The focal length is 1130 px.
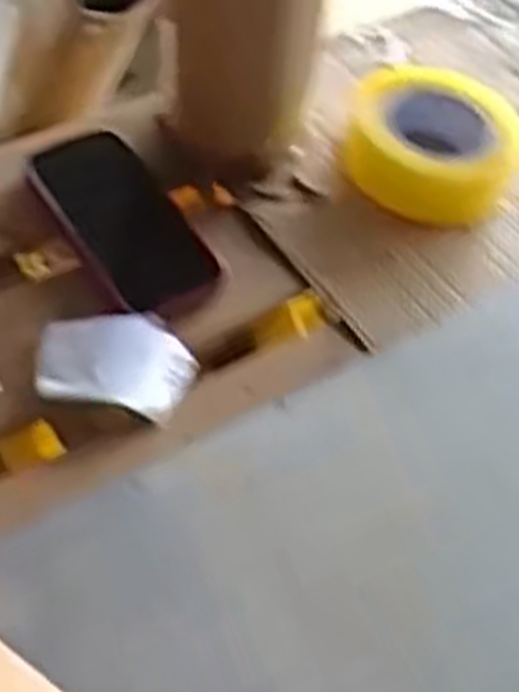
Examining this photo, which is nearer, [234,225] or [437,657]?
[437,657]

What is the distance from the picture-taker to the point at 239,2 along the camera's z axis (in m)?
0.693

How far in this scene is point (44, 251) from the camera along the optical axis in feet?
2.422

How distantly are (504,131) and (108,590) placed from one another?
0.442 m

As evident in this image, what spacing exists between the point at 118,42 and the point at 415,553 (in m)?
0.626

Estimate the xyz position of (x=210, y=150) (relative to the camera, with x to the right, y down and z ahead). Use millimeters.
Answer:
(-35, -140, 799)

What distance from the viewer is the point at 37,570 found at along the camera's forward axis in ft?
1.966

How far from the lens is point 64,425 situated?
0.674 meters

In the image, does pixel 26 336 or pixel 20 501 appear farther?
pixel 26 336

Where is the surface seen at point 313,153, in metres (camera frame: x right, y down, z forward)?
(0.040, -0.143, 0.835)

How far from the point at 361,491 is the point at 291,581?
0.235 ft

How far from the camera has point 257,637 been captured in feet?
1.977

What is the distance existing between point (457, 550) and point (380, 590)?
54mm

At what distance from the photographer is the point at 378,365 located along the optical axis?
723 mm

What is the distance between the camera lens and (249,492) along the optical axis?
2.121ft

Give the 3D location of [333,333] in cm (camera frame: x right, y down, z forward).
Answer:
(4.7, -0.9, 73.9)

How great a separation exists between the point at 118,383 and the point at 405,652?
0.215 m

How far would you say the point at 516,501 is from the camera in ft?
2.227

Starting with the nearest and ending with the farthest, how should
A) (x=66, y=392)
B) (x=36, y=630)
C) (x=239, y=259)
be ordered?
1. (x=36, y=630)
2. (x=66, y=392)
3. (x=239, y=259)

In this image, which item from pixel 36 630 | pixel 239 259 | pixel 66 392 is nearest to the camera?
pixel 36 630

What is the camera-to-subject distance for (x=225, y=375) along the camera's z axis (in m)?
0.703

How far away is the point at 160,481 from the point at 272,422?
3.11 inches

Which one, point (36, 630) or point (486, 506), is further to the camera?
point (486, 506)
